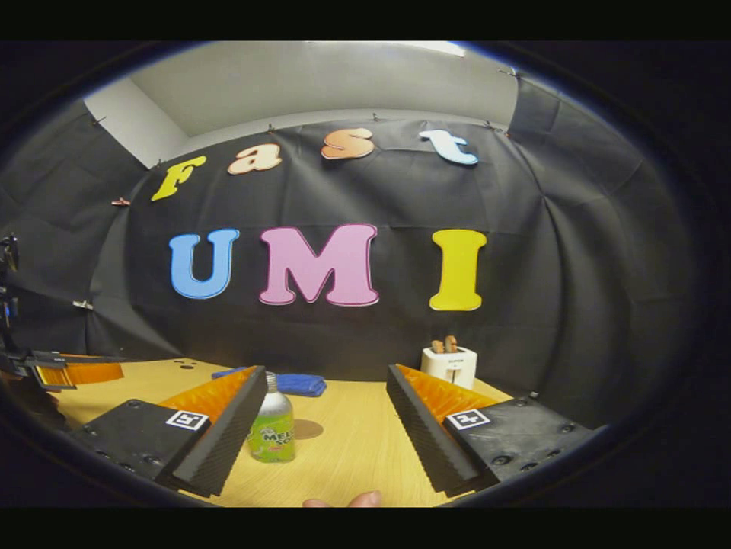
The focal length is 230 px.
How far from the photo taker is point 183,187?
2.021 ft

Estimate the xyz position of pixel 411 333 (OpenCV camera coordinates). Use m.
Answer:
(0.139, 0.190, 0.643)

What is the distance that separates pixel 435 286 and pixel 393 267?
14.0cm

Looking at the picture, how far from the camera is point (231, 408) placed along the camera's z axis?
0.231 ft

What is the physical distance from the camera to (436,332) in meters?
0.646

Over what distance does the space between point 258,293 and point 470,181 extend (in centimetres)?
84.6

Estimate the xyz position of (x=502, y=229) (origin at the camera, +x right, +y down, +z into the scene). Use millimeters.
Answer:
(490, -186, 675)

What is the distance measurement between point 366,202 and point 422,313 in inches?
16.22

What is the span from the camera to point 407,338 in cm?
64.1

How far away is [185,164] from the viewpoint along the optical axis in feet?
1.952

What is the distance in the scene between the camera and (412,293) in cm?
65.5

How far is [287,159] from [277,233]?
1.117 ft

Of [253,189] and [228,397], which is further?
[253,189]

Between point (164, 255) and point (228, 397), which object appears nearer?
point (228, 397)

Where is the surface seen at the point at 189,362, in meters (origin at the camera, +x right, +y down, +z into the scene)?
(-0.621, 0.353, 0.580)

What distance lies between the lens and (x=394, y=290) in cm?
65.4

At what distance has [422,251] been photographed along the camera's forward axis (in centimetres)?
66.8

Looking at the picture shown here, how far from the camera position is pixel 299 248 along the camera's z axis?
654mm

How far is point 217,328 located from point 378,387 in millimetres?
566

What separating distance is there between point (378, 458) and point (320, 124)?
1169mm
